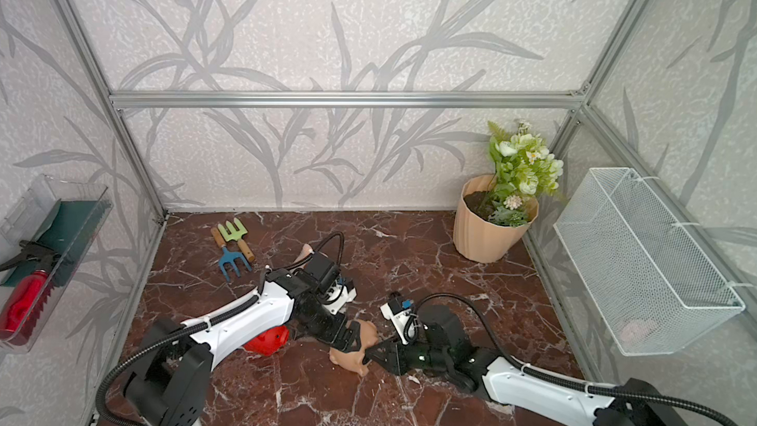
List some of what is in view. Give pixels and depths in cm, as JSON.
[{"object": "artificial green white plant", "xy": [526, 169], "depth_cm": 88.9}, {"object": "green trowel in tray", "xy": [69, 227], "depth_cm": 76.9}, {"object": "peach flower pot", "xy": [477, 237], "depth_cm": 100.4}, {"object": "aluminium frame crossbar", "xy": [123, 101], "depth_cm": 94.9}, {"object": "red spray bottle", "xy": [24, 303], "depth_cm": 59.5}, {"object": "green toy garden rake", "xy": [237, 234], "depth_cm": 115.9}]
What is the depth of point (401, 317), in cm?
78.1
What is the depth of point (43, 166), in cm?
77.0
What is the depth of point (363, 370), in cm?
85.3
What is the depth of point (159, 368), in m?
0.50
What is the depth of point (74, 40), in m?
0.83
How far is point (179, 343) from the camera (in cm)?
49.7
